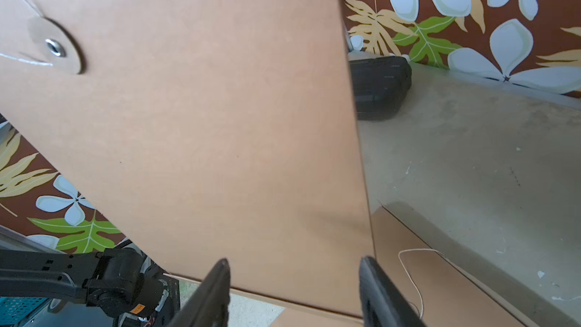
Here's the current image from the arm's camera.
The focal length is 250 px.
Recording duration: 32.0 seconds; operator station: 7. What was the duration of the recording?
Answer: 32.0 seconds
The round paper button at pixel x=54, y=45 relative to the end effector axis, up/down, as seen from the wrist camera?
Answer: 7.0 centimeters up
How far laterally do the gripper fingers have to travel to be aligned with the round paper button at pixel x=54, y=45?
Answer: 11.5 centimeters left
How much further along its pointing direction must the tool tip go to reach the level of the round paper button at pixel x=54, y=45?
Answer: approx. 5.8 centimeters
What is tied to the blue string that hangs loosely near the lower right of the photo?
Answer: The string near the lower right is white rather than blue, and nothing is visibly tied to it.
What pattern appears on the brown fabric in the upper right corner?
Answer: Flowers and leaves
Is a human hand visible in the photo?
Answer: No, none is visible.
